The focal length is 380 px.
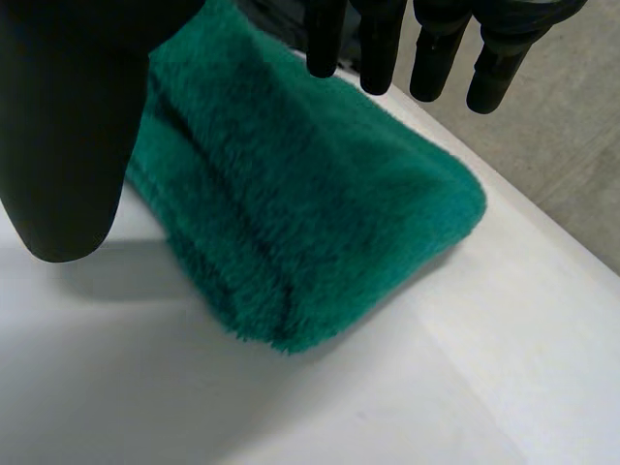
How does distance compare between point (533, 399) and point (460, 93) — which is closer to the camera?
point (533, 399)

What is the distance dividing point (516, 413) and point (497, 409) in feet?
0.038

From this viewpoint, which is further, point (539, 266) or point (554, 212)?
point (554, 212)

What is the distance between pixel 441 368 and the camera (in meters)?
0.172

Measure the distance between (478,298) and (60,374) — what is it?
8.46 inches

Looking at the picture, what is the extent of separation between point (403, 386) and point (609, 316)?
12.13 inches

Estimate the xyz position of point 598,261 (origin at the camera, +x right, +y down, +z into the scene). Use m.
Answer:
(0.424, 0.046, 0.550)

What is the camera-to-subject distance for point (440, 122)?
29.11 inches

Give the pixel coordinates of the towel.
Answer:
[292,214]

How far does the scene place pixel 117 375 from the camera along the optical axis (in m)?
0.125

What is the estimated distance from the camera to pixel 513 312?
0.242 metres

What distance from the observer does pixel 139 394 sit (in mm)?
122

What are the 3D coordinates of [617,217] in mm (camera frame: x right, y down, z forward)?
(453, -17, 550)

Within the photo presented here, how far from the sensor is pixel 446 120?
73.2 cm

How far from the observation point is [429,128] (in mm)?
664

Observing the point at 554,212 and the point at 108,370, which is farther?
the point at 554,212

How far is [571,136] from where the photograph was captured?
589 mm

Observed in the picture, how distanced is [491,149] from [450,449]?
638 millimetres
